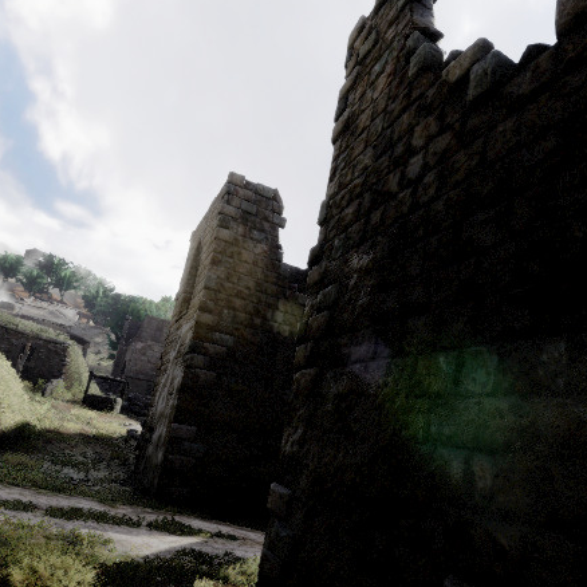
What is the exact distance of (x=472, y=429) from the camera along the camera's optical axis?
3.11m

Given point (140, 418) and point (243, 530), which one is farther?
point (140, 418)

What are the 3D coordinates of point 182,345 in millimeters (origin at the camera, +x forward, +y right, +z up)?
(14305, -3596, -1730)

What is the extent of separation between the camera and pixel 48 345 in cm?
2657

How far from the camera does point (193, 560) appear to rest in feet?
22.6

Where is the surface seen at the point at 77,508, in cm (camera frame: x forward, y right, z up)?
(834, -422, -422)

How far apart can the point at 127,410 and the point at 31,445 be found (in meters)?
12.6

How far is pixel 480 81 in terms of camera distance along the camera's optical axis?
4.25 meters

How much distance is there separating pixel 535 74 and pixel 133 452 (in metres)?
19.8

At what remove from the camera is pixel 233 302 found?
13.9 m

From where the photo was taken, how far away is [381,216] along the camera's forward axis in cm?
550

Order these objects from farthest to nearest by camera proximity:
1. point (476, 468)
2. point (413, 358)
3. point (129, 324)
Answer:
1. point (129, 324)
2. point (413, 358)
3. point (476, 468)

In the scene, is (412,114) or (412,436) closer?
(412,436)

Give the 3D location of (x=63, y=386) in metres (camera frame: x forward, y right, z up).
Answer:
(24.72, -12.84, -5.31)

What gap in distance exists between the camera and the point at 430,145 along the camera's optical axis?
4.90 m

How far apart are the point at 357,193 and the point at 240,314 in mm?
8254

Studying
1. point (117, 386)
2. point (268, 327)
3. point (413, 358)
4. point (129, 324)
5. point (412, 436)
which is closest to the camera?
point (412, 436)

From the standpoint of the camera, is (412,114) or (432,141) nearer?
(432,141)

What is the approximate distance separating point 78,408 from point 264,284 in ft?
48.4

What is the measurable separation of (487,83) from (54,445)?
17.9m

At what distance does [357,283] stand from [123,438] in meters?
18.4

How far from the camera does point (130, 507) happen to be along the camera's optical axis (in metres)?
9.44

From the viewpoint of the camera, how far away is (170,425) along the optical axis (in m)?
12.4
